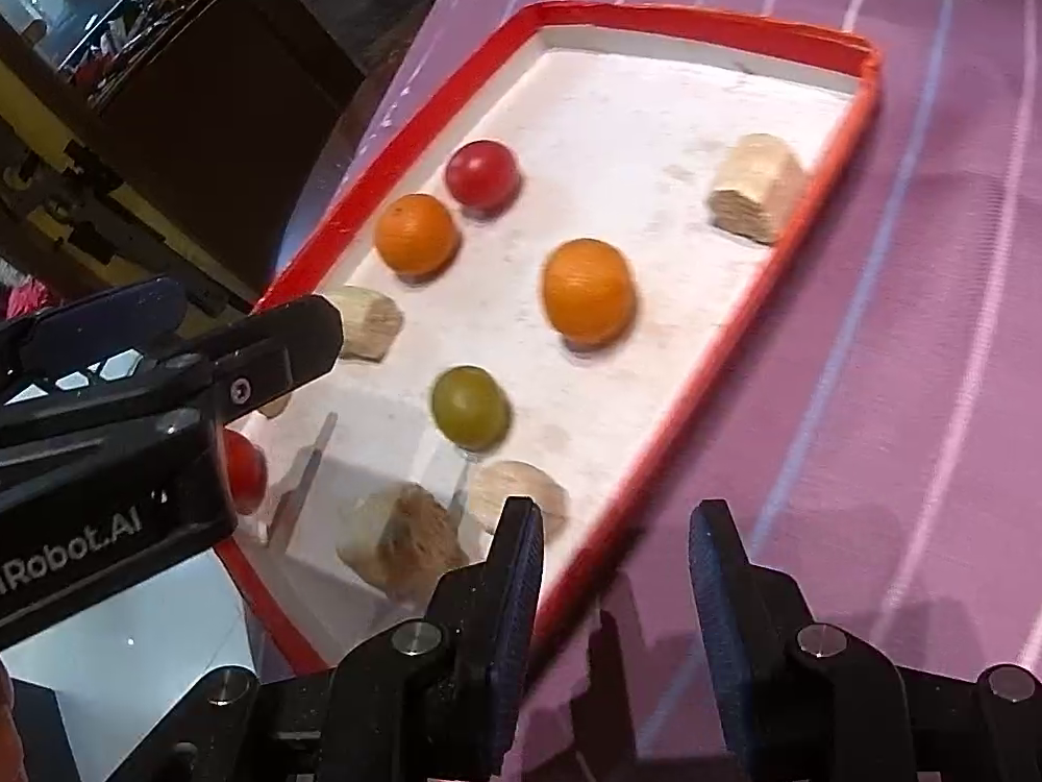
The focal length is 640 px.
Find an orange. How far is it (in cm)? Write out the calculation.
Pixel: (587, 287)
Opposite edges: (571, 240), (603, 345)
Apparent span = √((603 − 571)² + (345 − 240)²) = 110 px
Actual span ≈ 3.5 cm
Distance = focal length × actual span / apparent span = 640 × 3.5 / 110 = 20.4 cm
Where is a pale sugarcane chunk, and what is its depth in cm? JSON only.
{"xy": [761, 178], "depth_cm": 20.1}
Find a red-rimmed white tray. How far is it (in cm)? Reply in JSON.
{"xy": [621, 108], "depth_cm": 28.1}
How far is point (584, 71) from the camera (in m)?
0.31
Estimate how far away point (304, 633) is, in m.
0.20
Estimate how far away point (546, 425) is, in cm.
21.2
